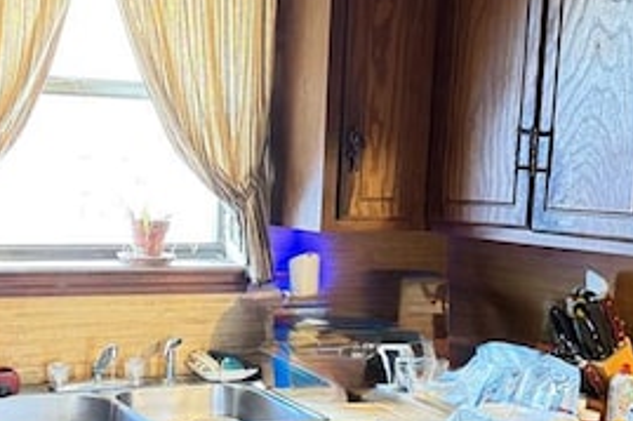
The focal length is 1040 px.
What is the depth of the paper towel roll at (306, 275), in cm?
292.4
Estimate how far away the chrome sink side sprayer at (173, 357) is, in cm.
281.8
